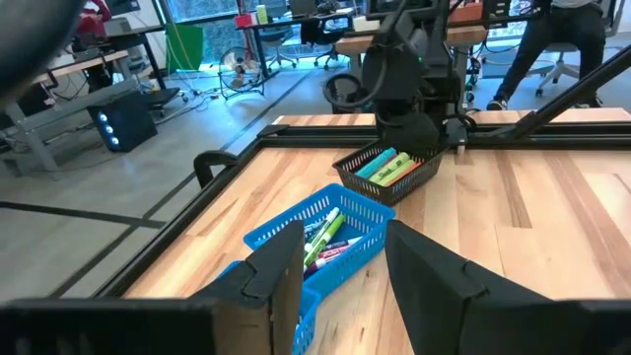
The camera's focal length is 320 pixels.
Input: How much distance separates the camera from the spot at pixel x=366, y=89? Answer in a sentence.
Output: The distance from the camera to the spot at pixel x=366, y=89 is 0.36 meters.
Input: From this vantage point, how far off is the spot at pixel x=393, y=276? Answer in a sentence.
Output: In this image, the depth of the spot at pixel x=393, y=276 is roughly 0.10 meters.
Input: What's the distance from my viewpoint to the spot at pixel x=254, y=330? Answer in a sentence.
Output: Along the camera's viewing axis, the spot at pixel x=254, y=330 is 0.05 meters out.
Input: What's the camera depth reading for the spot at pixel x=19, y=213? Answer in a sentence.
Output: From the viewpoint of this photo, the spot at pixel x=19, y=213 is 2.46 meters away.
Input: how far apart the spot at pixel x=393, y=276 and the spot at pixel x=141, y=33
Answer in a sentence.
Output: The direct distance between the spot at pixel x=393, y=276 and the spot at pixel x=141, y=33 works out to 4.57 meters.
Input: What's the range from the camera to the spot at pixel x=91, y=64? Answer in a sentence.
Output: Along the camera's viewing axis, the spot at pixel x=91, y=64 is 3.22 meters out.
